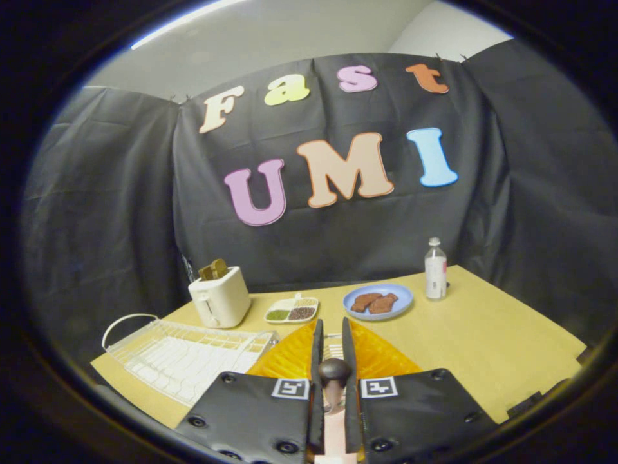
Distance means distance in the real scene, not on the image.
Euclidean distance the spot at pixel (250, 175) to the spot at pixel (189, 329): 75.5cm
the spot at pixel (418, 158) depth from viewpoint: 72.6cm
farther one between the spot at pixel (395, 252) and the spot at pixel (250, 175): The spot at pixel (250, 175)
the spot at pixel (189, 329) z-depth: 41.8cm
the spot at pixel (434, 191) depth (from camera): 71.7cm
depth of the spot at pixel (241, 201): 93.2cm
